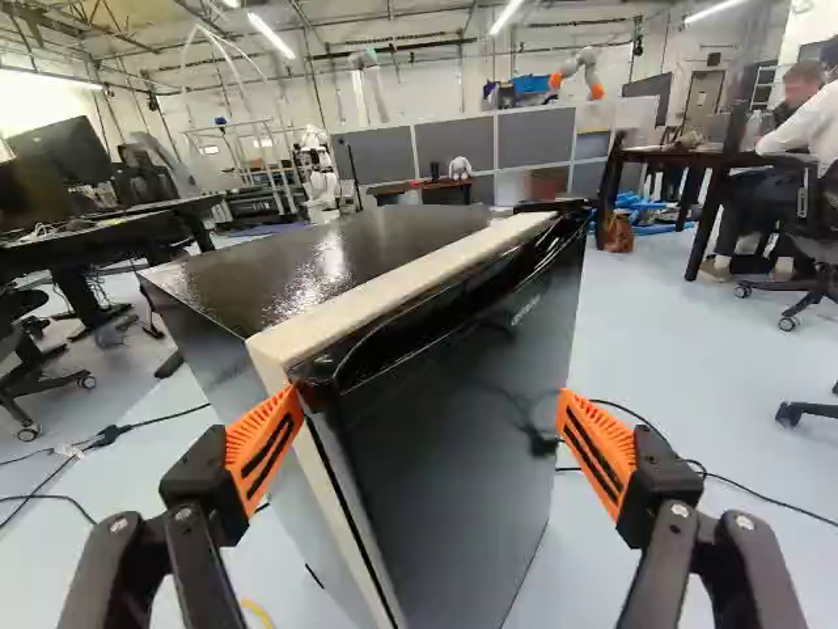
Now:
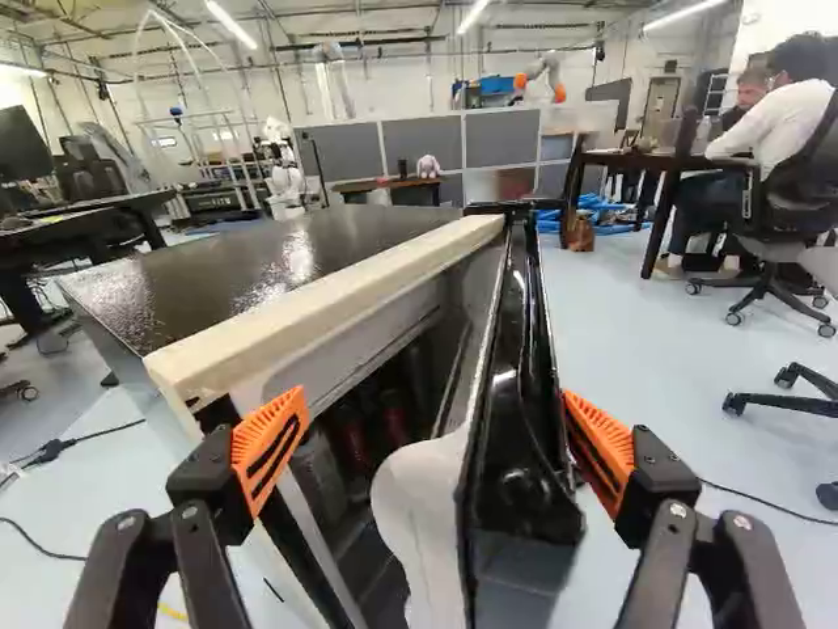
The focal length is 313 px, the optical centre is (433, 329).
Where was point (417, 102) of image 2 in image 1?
[448, 105]
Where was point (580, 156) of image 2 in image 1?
[618, 154]
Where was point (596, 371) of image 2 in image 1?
[635, 376]
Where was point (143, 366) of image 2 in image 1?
[244, 347]
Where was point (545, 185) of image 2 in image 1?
[580, 184]
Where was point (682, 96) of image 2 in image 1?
[727, 90]
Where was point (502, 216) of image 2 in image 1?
[553, 214]
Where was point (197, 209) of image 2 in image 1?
[239, 213]
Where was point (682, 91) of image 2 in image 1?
[727, 84]
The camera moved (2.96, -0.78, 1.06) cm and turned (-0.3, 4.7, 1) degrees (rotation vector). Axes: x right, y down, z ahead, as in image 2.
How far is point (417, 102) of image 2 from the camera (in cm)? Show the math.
Same point in image 1: (448, 105)
Lens distortion: small
Corrected for the turn = (448, 105) rotated by (0.3, -4.7, -1) degrees = (418, 103)
Disparity in x = 418 - 417 = 1 px, too small to triangulate
Depth ~ 679.6 cm
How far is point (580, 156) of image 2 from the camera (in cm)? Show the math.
Same point in image 1: (618, 154)
Lens distortion: small
Corrected for the turn = (618, 154) rotated by (0.3, -4.7, -1) degrees = (582, 157)
Disparity in x = 582 - 580 = 2 px, too small to triangulate
Depth ~ 260.5 cm
